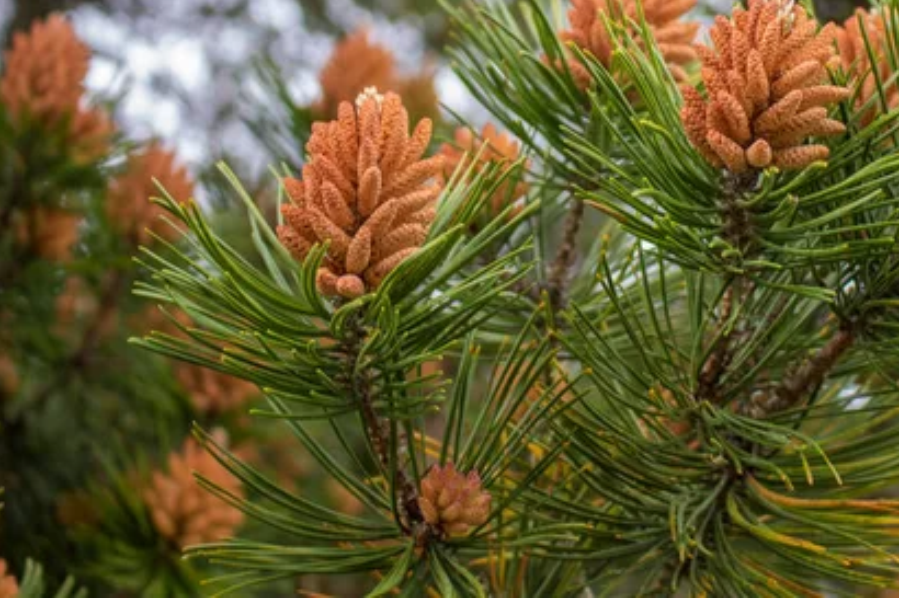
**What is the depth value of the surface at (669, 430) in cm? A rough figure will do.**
43 centimeters

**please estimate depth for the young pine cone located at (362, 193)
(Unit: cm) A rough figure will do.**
38 centimeters

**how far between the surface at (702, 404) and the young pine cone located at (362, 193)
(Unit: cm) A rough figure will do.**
9 centimeters

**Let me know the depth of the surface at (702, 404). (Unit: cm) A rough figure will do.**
41 centimeters

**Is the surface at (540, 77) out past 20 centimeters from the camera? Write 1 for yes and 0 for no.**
1

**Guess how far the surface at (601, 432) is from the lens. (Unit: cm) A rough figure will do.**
41 centimeters

